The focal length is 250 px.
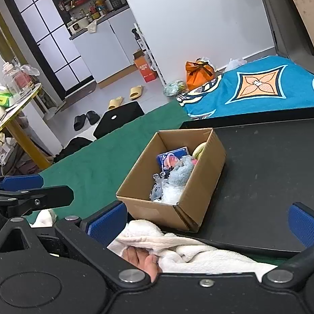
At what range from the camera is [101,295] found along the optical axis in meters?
0.05

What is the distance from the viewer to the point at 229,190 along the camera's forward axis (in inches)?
19.34

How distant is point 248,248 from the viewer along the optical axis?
366 mm

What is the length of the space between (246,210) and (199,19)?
1.53 meters

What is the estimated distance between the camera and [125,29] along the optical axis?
2.53m

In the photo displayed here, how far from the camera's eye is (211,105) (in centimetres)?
75.1

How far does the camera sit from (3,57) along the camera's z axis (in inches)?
103.59

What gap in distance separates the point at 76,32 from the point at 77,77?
845 mm

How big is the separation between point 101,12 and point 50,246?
124.09 inches

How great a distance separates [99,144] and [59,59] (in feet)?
9.07

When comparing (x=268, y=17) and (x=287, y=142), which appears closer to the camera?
(x=287, y=142)

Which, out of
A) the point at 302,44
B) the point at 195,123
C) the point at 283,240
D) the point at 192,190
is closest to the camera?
the point at 283,240

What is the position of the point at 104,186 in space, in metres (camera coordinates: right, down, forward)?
(-0.155, 0.087, 0.726)

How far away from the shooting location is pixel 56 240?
8.6 centimetres

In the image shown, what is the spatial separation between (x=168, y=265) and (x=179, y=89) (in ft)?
4.65

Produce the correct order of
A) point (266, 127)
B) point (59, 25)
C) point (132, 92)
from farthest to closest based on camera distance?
point (59, 25)
point (132, 92)
point (266, 127)

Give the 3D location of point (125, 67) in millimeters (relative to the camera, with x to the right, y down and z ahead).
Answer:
(-390, -1029, 2810)

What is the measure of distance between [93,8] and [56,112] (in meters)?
1.43

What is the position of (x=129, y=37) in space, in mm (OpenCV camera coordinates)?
(-349, -1309, 2586)

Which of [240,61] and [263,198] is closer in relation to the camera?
[263,198]

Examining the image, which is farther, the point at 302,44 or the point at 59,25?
the point at 59,25

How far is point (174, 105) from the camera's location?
2.868ft

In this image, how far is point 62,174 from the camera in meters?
0.91
